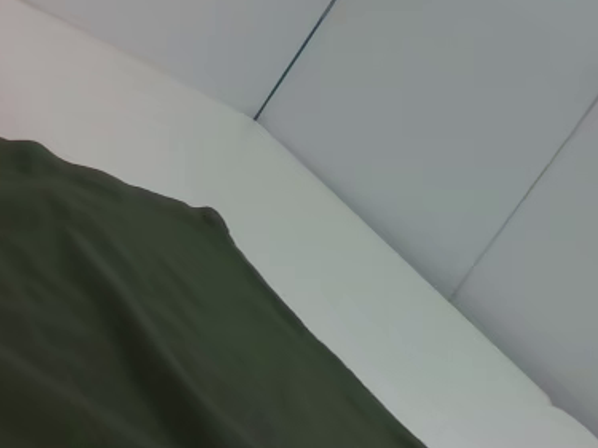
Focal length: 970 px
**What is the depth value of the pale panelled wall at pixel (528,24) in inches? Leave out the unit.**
43.4

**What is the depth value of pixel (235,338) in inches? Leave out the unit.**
22.2

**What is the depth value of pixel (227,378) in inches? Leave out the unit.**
19.9

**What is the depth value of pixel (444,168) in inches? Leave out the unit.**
44.5

